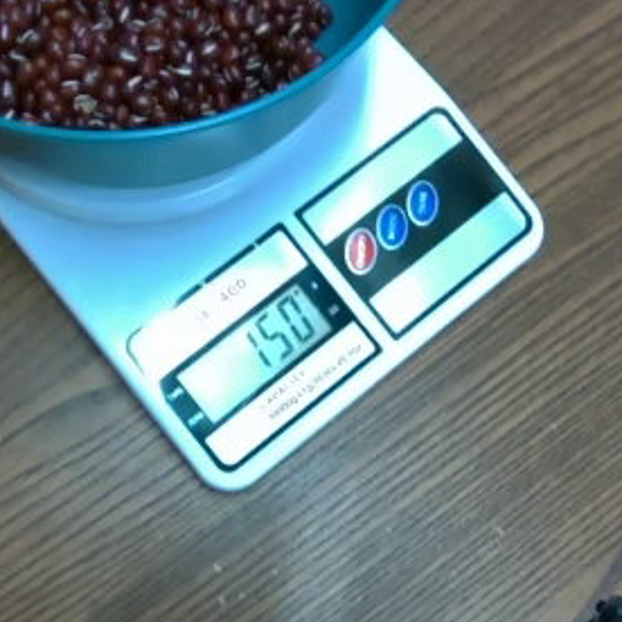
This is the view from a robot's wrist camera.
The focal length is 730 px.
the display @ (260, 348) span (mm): 51
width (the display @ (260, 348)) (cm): 2
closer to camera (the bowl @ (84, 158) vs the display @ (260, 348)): bowl
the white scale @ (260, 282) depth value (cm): 25
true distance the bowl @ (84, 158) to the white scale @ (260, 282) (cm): 8
